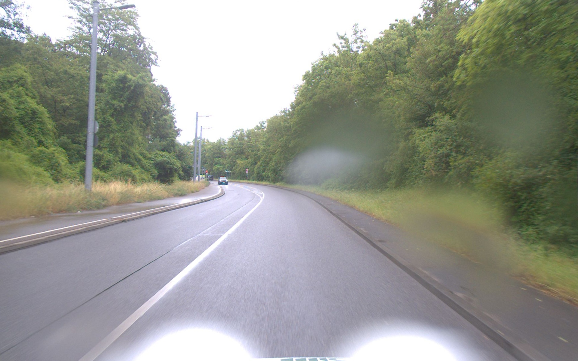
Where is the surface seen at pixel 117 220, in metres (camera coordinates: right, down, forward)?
(-5.98, 1.38, 16.52)

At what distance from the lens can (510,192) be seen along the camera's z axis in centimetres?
1206

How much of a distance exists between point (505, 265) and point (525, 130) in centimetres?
796

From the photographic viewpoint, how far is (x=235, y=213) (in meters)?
21.8

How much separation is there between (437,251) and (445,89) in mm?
20060

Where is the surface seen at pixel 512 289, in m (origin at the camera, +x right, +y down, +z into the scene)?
(2.88, 1.40, 6.39)

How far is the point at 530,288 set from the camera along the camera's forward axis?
6.50m

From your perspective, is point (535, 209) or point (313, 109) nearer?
point (535, 209)

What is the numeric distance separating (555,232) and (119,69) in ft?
136

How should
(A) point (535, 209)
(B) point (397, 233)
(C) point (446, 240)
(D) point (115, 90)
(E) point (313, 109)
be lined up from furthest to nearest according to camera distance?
1. (E) point (313, 109)
2. (D) point (115, 90)
3. (B) point (397, 233)
4. (A) point (535, 209)
5. (C) point (446, 240)

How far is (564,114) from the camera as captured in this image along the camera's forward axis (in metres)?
12.2

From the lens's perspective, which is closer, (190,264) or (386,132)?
(190,264)

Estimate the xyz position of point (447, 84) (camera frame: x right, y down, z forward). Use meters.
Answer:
(7.17, -4.15, 22.68)

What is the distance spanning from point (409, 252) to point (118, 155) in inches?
1323

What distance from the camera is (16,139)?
104 feet

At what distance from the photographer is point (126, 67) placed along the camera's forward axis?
40079mm

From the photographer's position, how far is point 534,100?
45.7ft

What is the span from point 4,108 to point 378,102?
1024 inches

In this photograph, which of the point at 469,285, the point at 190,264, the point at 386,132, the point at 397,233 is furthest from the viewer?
the point at 386,132

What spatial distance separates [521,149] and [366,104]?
95.9 feet

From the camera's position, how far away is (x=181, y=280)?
291 inches

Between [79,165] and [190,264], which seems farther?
[79,165]

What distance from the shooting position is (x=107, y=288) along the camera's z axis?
6744mm
